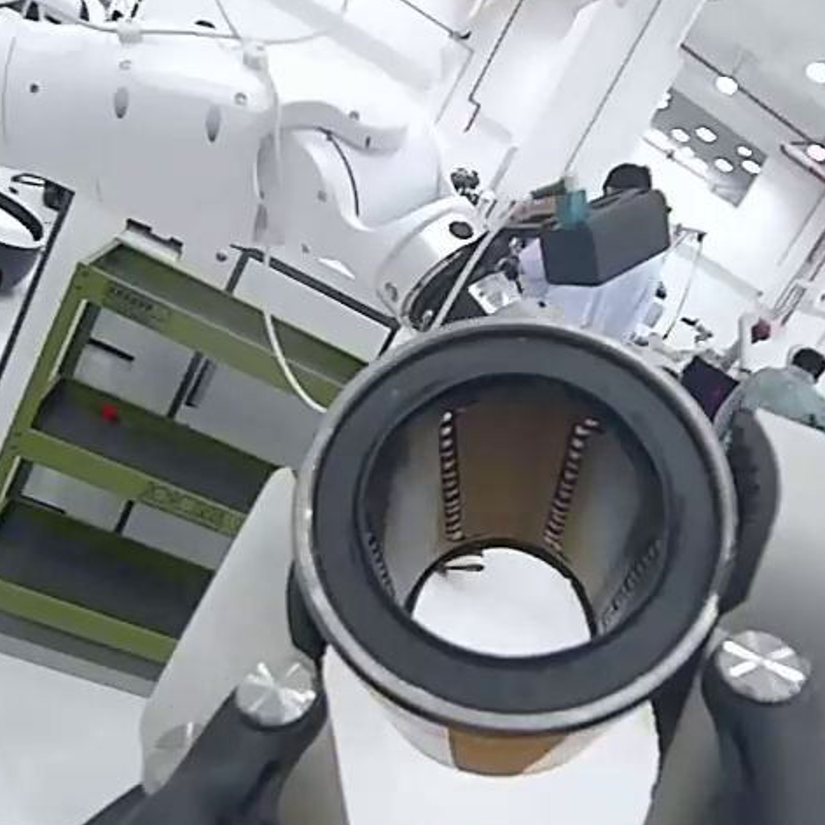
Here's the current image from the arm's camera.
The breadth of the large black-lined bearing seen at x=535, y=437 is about 0.050 metres.
